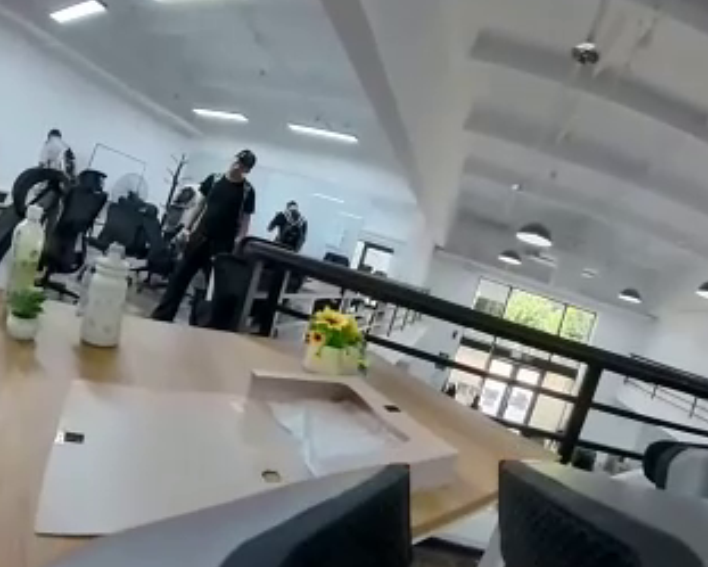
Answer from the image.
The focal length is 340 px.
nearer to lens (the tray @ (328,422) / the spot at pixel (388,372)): The tray @ (328,422).
